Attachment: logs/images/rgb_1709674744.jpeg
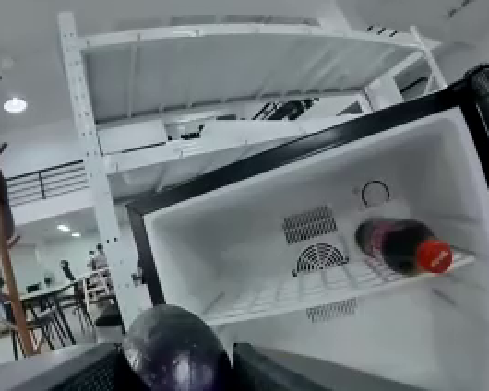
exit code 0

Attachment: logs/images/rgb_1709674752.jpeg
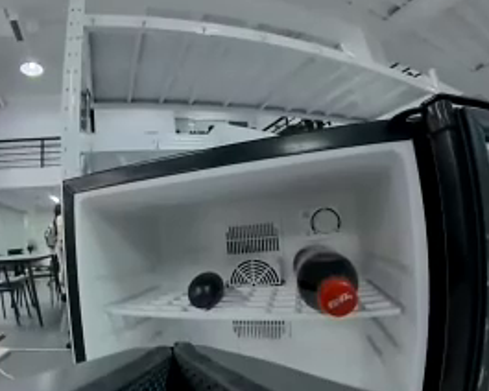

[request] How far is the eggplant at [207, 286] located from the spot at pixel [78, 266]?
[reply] 16.4 centimeters
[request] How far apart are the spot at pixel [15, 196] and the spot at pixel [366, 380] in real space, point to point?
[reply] 685.4 centimeters
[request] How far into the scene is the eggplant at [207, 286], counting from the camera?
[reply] 32.2 centimeters
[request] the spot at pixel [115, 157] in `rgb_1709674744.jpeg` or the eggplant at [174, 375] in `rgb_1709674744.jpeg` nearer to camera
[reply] the eggplant at [174, 375] in `rgb_1709674744.jpeg`
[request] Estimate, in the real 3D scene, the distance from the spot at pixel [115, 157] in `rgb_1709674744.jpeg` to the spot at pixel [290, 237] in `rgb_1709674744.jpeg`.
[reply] 48.4 centimeters
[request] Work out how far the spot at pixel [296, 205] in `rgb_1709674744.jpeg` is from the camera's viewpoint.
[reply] 49.6 centimeters
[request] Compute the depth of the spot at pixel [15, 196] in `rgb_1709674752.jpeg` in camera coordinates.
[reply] 484.6 centimeters
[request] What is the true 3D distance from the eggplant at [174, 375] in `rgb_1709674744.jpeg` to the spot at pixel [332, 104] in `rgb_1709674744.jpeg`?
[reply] 487.7 centimeters
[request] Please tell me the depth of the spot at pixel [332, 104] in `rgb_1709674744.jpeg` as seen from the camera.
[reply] 448.3 centimeters
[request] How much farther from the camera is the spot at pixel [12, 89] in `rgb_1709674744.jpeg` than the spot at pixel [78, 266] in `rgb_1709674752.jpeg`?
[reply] 360.0 centimeters
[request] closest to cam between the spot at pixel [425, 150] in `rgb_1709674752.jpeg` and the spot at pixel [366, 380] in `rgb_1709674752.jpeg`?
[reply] the spot at pixel [425, 150] in `rgb_1709674752.jpeg`
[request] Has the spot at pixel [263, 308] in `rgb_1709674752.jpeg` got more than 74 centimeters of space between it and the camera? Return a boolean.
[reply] false
